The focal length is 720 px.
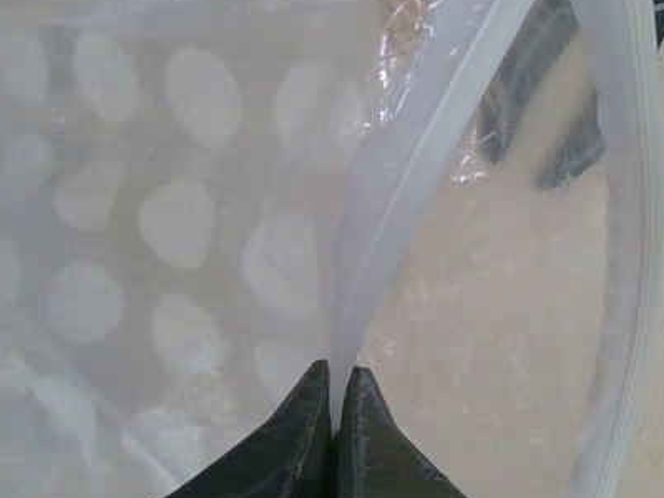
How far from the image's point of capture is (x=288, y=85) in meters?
0.288

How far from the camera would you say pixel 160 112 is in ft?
0.950

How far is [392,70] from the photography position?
11.30 inches

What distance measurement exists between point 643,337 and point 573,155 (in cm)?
9.5

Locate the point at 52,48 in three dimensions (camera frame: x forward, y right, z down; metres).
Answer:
(0.281, -0.106, -0.076)

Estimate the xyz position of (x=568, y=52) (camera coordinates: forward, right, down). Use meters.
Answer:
(0.286, 0.096, -0.080)

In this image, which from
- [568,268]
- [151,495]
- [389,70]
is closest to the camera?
[389,70]

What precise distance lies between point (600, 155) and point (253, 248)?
0.500ft

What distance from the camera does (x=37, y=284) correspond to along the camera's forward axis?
30.6cm

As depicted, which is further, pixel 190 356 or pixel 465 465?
pixel 465 465

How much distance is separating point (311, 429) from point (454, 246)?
0.699 ft

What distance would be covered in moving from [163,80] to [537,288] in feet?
0.592

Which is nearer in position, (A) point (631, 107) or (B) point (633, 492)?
(A) point (631, 107)

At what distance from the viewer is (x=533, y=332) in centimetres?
32.1

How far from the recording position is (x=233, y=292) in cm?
30.8

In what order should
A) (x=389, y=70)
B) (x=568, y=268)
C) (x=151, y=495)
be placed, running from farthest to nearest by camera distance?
(x=151, y=495), (x=568, y=268), (x=389, y=70)

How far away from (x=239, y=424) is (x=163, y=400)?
0.035 metres

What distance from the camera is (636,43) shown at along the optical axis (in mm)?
282

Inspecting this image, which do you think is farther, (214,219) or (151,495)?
(151,495)

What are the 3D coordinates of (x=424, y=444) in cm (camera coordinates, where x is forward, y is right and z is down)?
(33.4, 4.4, 9.2)

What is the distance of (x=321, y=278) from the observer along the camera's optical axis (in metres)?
0.307

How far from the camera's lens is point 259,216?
0.301m

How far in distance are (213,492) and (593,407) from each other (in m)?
0.291
